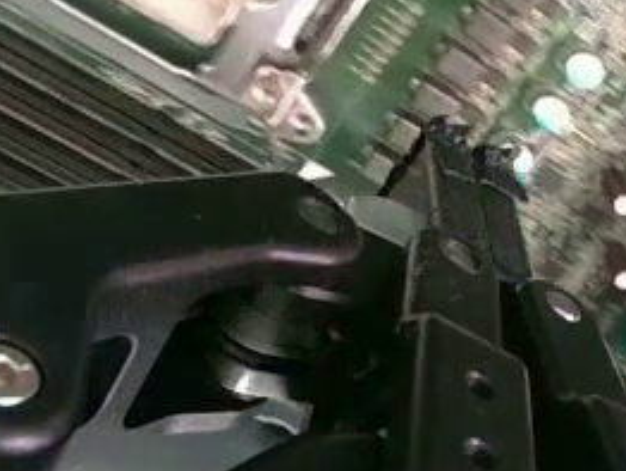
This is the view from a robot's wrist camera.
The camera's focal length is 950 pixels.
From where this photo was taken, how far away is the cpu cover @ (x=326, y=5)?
around 0.209 meters
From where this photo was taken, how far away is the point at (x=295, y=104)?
around 0.224 meters
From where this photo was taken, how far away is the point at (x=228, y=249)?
around 0.098 meters
